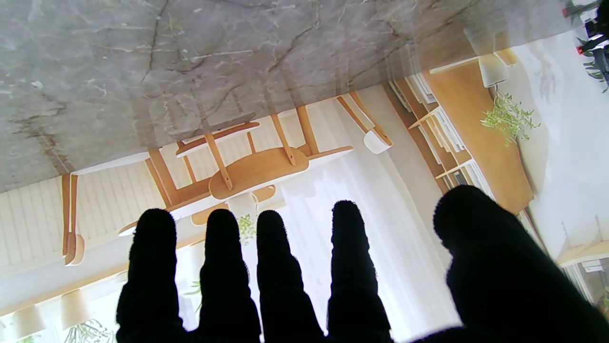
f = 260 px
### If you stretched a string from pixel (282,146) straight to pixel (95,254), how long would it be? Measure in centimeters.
Approximately 34.3cm

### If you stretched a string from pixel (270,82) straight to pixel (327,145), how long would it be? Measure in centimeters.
Approximately 18.7cm

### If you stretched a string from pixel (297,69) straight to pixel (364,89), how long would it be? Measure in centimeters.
Approximately 25.7cm

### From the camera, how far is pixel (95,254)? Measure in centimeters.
Approximately 39.9cm

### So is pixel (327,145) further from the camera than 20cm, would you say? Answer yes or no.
Yes

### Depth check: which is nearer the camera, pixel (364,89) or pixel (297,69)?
Pixel (297,69)

